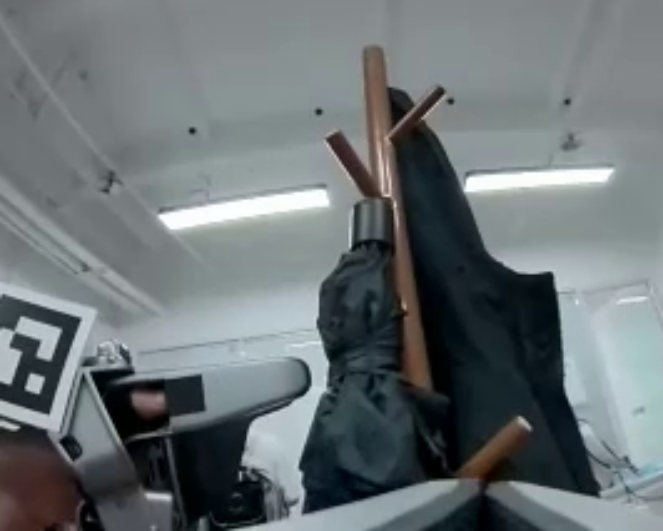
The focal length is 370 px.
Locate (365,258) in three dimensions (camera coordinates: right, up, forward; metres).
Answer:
(0.029, 0.007, 0.337)

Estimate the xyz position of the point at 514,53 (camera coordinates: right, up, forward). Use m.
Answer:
(1.396, 1.836, 2.711)

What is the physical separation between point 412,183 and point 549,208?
395.2 centimetres

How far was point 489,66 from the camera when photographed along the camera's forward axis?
2.856 meters

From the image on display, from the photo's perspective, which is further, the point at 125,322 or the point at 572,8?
the point at 125,322

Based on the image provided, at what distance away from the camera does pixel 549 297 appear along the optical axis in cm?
33.1

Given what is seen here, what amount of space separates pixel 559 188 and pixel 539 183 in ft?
3.516

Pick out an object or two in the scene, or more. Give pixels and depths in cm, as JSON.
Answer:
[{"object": "umbrella", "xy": [350, 377], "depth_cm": 28.2}]

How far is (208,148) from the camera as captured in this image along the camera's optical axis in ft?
12.241

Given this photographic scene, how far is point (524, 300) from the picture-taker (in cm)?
34.6

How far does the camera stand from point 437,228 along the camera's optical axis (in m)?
0.427

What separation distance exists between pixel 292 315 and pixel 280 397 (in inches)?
148.79

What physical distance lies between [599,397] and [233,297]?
394.5cm

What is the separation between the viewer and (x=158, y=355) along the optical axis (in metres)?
4.024

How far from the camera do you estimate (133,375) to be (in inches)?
8.52

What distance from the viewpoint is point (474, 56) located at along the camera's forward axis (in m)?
2.799

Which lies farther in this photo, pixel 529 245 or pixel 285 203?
pixel 529 245
